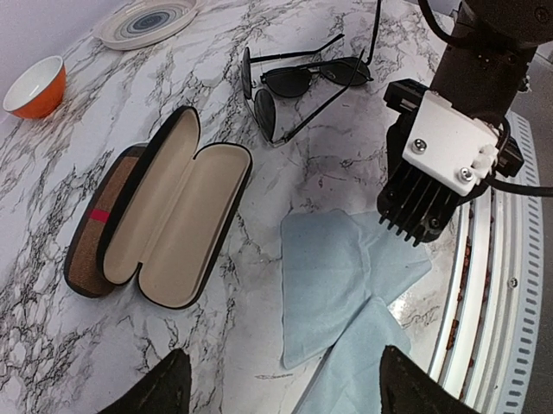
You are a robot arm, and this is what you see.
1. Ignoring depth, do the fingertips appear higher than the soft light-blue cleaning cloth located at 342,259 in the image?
No.
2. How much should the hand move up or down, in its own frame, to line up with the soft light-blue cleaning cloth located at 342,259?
Move the gripper 50 mm down.
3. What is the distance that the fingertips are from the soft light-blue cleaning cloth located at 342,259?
It's 159 mm.
